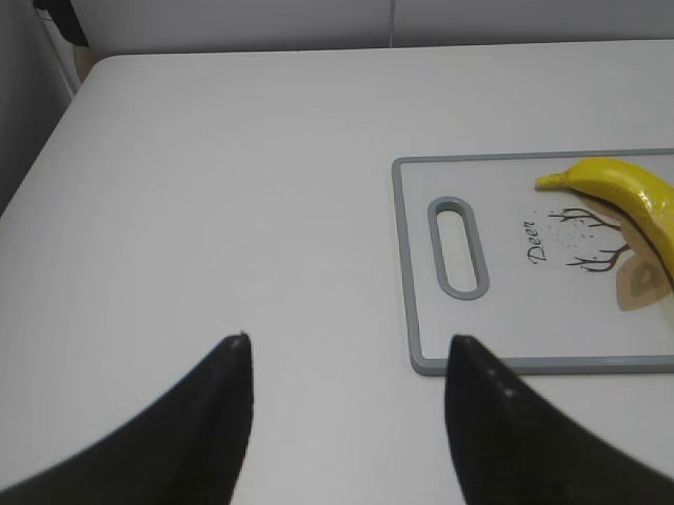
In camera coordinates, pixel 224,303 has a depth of 0.425 m.
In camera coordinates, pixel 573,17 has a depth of 0.660 m.
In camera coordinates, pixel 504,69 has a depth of 0.621 m.
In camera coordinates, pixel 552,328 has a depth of 0.387 m.
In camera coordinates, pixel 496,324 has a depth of 0.393 m.
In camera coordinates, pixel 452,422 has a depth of 0.113 m.
